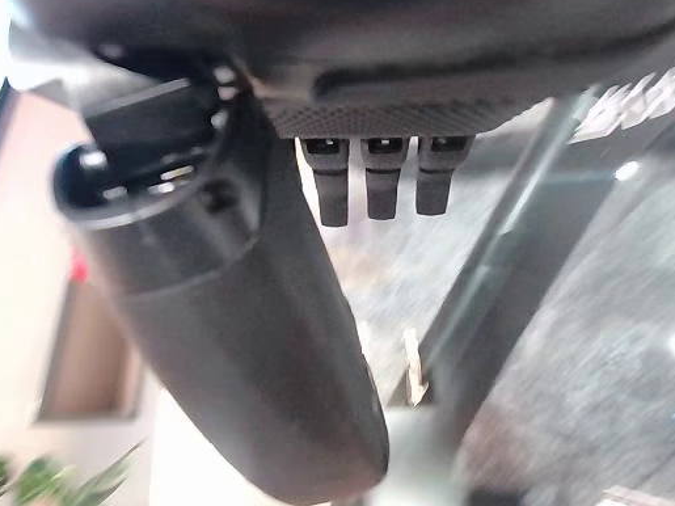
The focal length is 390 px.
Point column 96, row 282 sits 2.6 in from the camera.
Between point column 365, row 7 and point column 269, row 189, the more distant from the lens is point column 269, row 189.
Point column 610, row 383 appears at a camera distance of 9.1 in.
